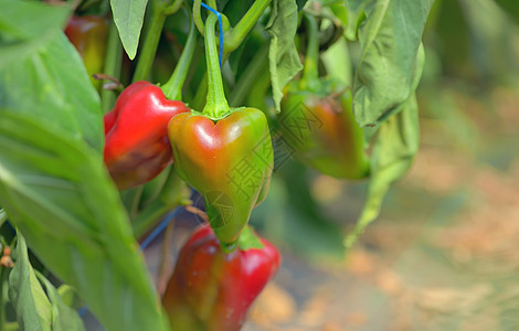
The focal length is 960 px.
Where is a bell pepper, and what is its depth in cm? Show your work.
Pixel: (223, 153)
Opposite edges: (208, 19), (232, 248)
Span in pixels = √((232 - 208)² + (248 - 19)²) = 230 px
True span ≈ 14.8 cm
Distance = focal length × true span / span in pixels = 960 × 14.8 / 230 = 61.8 cm
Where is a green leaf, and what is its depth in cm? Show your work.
Pixel: (389, 161)
Opposite edges: (348, 247), (415, 97)
Span in pixels = √((415 - 348)² + (247 - 97)²) = 164 px
True span ≈ 13.1 cm
Distance = focal length × true span / span in pixels = 960 × 13.1 / 164 = 76.7 cm
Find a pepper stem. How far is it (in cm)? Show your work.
Pixel: (213, 74)
Opposite edges: (210, 14), (216, 118)
Span in pixels = √((216 - 210)² + (118 - 14)²) = 104 px
True span ≈ 6.7 cm
Distance = focal length × true span / span in pixels = 960 × 6.7 / 104 = 61.8 cm
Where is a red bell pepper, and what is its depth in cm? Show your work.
Pixel: (144, 125)
Opposite edges: (117, 184), (192, 23)
Span in pixels = √((192 - 117)² + (184 - 23)²) = 178 px
True span ≈ 11.9 cm
Distance = focal length × true span / span in pixels = 960 × 11.9 / 178 = 64.2 cm
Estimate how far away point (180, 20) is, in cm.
70.6
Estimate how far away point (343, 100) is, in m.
0.72
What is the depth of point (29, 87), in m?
0.53
